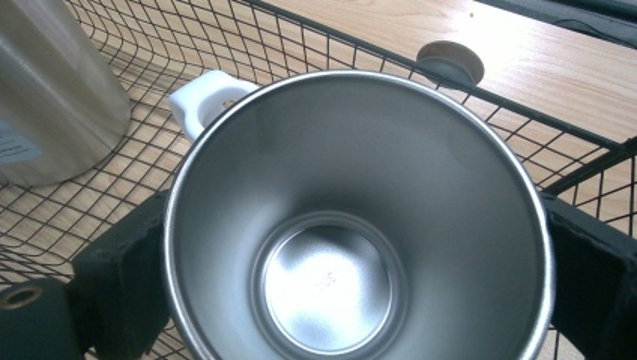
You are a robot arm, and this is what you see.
> The point at (116, 86) is it farther from camera than the steel cup at pixel (331, 248)? Answer yes or no.
Yes
> does the point at (334, 327) sit further than 6.1 centimeters away from the lens
Answer yes or no.
Yes
> Which one is closer to the lens, the point at (525, 75) or the point at (501, 98), in this image?
The point at (501, 98)
> Need to know if the point at (495, 125) is further from the camera than the point at (445, 29). Answer yes or no.
No
> Guess how far the point at (610, 132) is from the lens. Measure in cm.
21.8 centimeters
> How far from the point at (116, 86) is the steel cup at pixel (331, 248)? Measure in cm.
16.5 centimeters
> need distance the point at (334, 327) to the point at (445, 29)
Measure in cm.
24.8 centimeters
